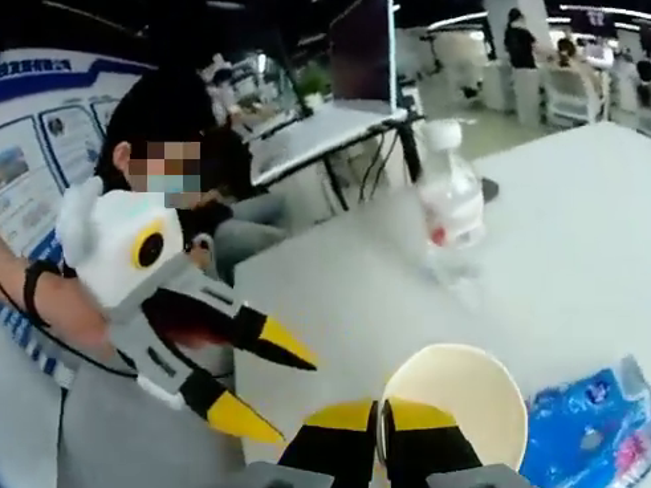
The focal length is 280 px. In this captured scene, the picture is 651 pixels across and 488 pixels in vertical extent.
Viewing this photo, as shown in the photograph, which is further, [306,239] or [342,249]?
[306,239]

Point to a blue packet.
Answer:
(593, 431)

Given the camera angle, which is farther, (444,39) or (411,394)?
(444,39)

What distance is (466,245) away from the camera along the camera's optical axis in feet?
0.782

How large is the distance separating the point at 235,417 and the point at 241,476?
0.102 m

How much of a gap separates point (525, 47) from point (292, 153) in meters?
3.266

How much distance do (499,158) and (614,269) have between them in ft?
1.206

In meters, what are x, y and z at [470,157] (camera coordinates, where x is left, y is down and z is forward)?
(-1.253, -0.803, 2.180)

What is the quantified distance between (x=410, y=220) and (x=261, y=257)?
0.262 meters

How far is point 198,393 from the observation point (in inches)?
5.32

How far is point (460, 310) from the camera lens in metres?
0.259

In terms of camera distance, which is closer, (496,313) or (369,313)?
(496,313)

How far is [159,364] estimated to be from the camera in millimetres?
137

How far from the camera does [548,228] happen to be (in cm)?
29.4

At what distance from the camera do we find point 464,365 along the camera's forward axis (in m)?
0.106

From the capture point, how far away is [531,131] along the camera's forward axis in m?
2.275

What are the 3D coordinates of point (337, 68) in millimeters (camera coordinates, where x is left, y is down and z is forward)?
(-11, -423, 581)

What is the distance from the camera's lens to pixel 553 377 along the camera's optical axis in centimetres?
15.9
